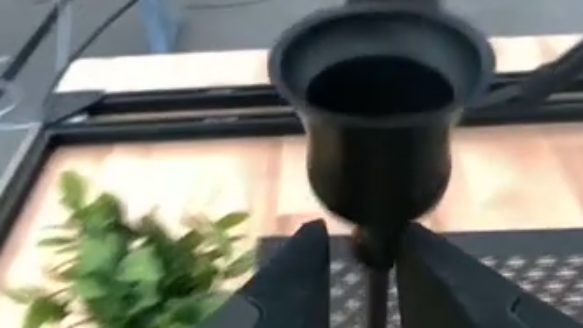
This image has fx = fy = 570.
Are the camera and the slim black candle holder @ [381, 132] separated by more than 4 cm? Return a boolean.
True
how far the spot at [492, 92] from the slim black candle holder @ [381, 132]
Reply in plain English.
The distance from the spot at [492, 92] to the slim black candle holder @ [381, 132] is 55.8 cm.
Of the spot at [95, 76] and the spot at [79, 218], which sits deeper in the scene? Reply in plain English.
Of the spot at [95, 76] and the spot at [79, 218], the camera is farther from the spot at [95, 76].
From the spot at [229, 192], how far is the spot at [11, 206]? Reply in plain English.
Taking depth into account, the spot at [229, 192] and the spot at [11, 206] are 20.6 cm apart.
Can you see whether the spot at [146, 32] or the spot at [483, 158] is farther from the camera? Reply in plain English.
For the spot at [146, 32] versus the spot at [483, 158], the deeper object is the spot at [146, 32].
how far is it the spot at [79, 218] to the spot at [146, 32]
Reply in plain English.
The distance of the spot at [79, 218] from the spot at [146, 32] is about 232.6 cm.
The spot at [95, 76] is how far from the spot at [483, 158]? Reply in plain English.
A string stretched from the spot at [483, 158] to the spot at [95, 76] would measure 47.8 cm.
